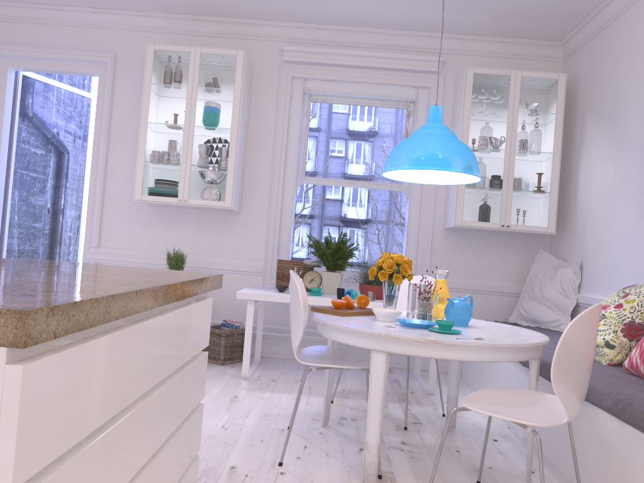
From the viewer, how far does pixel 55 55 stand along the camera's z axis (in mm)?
4979

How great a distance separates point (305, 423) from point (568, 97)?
11.7ft

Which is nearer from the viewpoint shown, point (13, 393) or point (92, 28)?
point (13, 393)

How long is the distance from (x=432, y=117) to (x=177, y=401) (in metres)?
2.30

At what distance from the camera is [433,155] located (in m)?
2.91

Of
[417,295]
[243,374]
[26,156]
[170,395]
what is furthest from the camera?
[26,156]

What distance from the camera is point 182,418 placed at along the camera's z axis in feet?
4.68

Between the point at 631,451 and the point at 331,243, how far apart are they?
256cm

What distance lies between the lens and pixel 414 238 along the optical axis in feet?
16.2

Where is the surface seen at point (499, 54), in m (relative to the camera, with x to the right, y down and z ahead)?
(1.57, -1.65, 4.92)

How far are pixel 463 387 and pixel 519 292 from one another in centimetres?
111

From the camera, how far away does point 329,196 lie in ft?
27.2

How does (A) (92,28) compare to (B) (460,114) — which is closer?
(B) (460,114)

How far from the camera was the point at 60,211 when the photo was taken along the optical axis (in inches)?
226

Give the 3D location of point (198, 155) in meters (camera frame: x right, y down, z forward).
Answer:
(-1.01, -0.70, 4.56)

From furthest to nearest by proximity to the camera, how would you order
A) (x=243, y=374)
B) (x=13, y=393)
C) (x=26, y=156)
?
1. (x=26, y=156)
2. (x=243, y=374)
3. (x=13, y=393)

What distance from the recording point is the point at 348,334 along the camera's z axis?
7.89 feet

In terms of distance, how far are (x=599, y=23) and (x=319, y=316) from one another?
3318mm

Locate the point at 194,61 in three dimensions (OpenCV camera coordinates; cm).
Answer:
(-105, -148, 457)

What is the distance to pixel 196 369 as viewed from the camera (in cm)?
154

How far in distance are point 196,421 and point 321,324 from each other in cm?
102

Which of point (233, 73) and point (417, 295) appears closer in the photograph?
point (417, 295)

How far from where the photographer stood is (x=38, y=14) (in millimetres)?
4997
